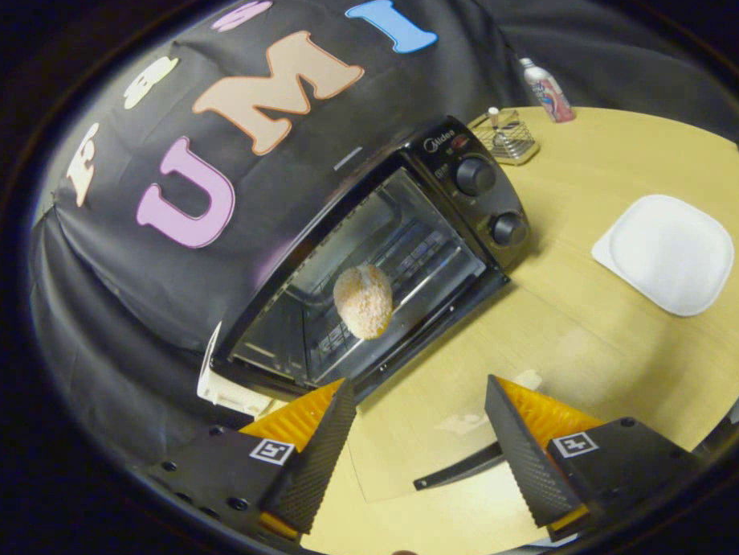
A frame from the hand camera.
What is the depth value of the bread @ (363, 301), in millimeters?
226 mm
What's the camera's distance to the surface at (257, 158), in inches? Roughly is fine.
22 in
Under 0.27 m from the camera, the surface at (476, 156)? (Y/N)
Y
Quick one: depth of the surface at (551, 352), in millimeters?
176 mm
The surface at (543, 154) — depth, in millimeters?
321 mm
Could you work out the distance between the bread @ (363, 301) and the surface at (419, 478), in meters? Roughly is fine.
0.21 m
